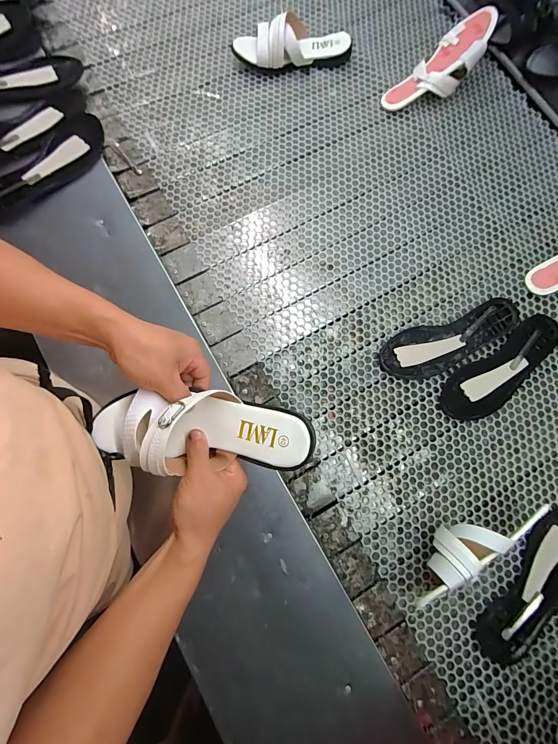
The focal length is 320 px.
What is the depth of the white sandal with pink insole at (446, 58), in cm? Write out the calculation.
Endpoints: (391, 111), (497, 9)
Physical size ≈ 30.0 cm
Size in the image = √((497 - 391)² + (111 - 9)²) = 147 px
Distance from the camera = focal length × physical size / size in the image = 320 × 30.0 / 147 = 65.3 cm
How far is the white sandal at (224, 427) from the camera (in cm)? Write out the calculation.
Endpoints: (91, 433), (314, 433)
Physical size ≈ 24.1 cm
Size in the image = 314 - 91 = 223 px
Distance from the camera = focal length × physical size / size in the image = 320 × 24.1 / 223 = 34.6 cm
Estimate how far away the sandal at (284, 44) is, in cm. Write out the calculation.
Endpoints: (232, 51), (350, 36)
Physical size ≈ 24.7 cm
Size in the image = √((350 - 232)² + (51 - 36)²) = 119 px
Distance from the camera = focal length × physical size / size in the image = 320 × 24.7 / 119 = 66.4 cm
